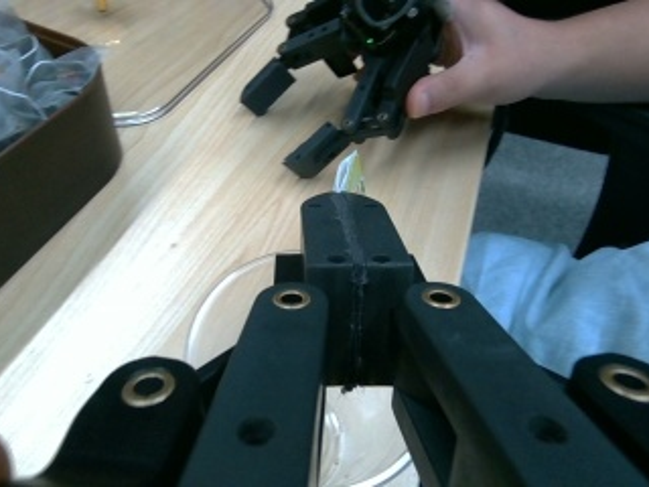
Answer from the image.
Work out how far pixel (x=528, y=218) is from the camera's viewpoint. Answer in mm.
1166 mm.

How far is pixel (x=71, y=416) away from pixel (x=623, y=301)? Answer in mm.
283 mm.

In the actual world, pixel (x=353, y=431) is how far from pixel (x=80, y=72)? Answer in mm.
235 mm.

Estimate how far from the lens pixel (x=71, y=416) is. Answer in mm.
187 mm.

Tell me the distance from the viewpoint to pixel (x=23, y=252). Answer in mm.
222 mm.

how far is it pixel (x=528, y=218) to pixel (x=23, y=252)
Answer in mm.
1170 mm.

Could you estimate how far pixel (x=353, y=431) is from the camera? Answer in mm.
201 mm.

